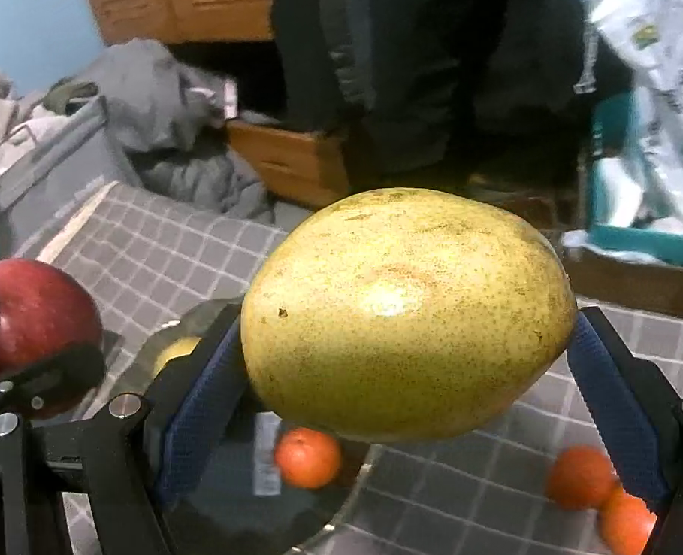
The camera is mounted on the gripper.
* **true distance the large yellow pear @ x=409, y=314 to the plate @ x=251, y=525:** 30.5 centimetres
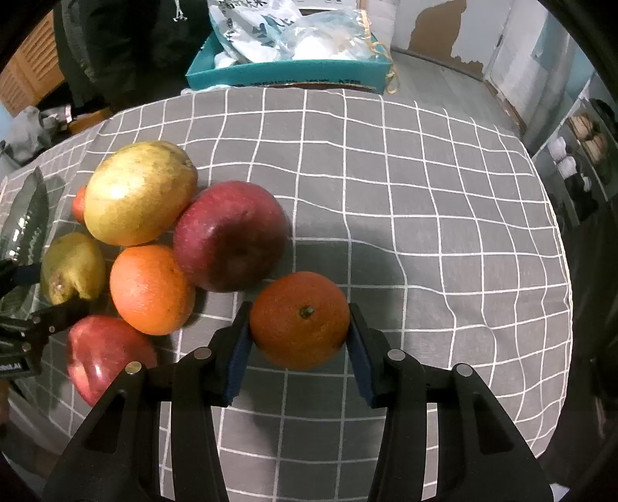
* **true distance the red apple @ x=232, y=236 to the small tangerine @ x=299, y=321:** 5.8 centimetres
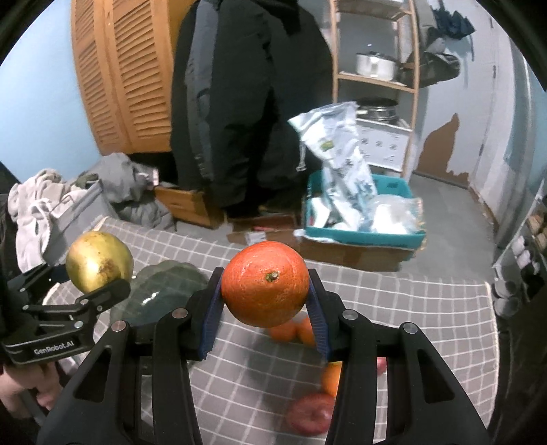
* **true distance the plate @ x=161, y=294 to the pear @ x=99, y=262:** 30.0 centimetres
